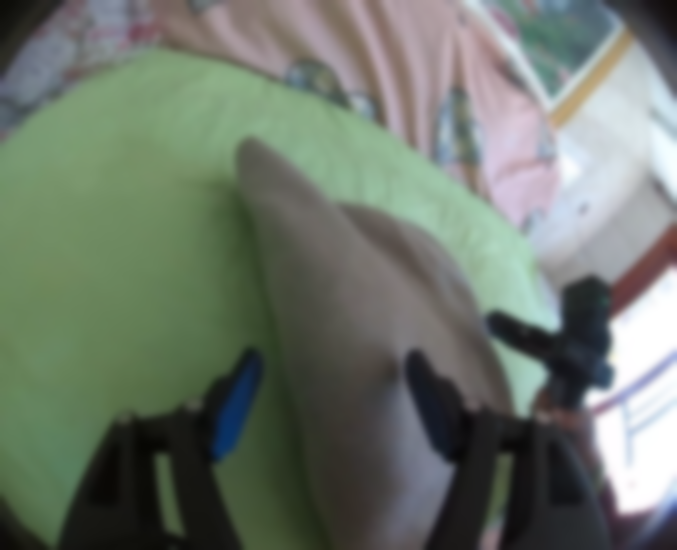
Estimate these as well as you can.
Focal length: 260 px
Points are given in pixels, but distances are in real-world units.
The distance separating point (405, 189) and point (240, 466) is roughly 0.45m.
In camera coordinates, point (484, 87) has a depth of 0.38m.
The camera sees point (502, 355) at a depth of 0.34m.
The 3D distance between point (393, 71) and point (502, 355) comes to 0.53m.
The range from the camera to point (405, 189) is 0.43m.
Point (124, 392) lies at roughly 0.10m from the camera.
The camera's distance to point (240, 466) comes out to 0.11m.
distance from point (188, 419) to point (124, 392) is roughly 0.08m
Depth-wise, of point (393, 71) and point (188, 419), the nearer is point (188, 419).
